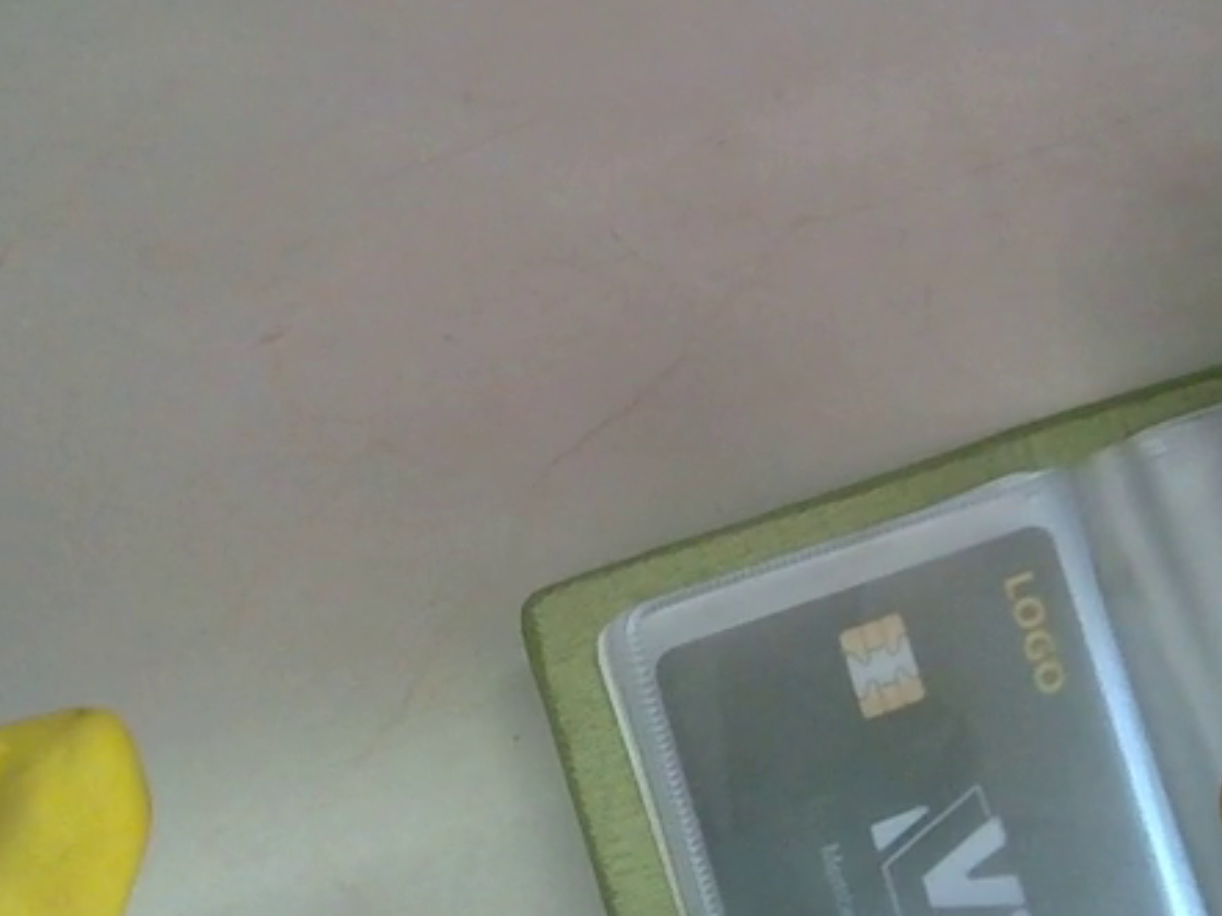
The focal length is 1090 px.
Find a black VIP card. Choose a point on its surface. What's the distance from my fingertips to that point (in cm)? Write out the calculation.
Where the fingertips would meet: pixel (681, 763), depth ≈ 9.4 cm
Black VIP card: pixel (917, 809), depth ≈ 13.1 cm
Ahead = object depth - fingertip depth = 13.1 - 9.4 = 3.7 cm
Right of the fingertips ≈ 2.9 cm
Down from the fingertips ≈ 2.0 cm
Total distance = sqrt(ahead^2 + right^2 + down^2) = sqrt(3.7^2 + 2.9^2 + 2.0^2) = 5.1 cm
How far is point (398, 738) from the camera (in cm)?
15.3
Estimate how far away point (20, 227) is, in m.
0.16
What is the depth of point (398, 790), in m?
0.15
